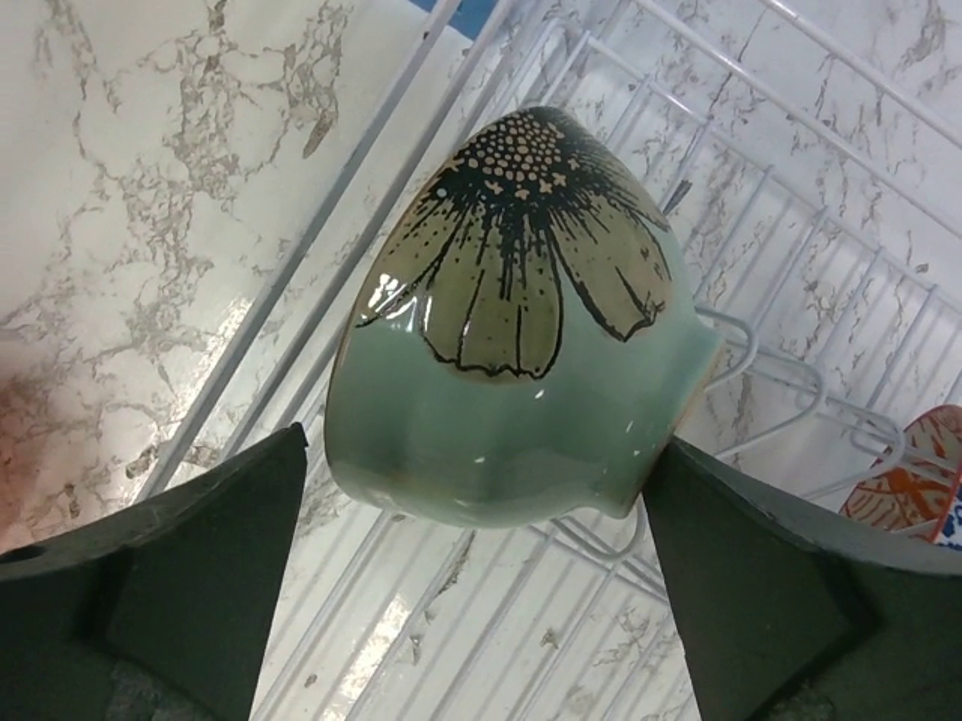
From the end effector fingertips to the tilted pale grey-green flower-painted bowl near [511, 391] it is 37 millimetres.
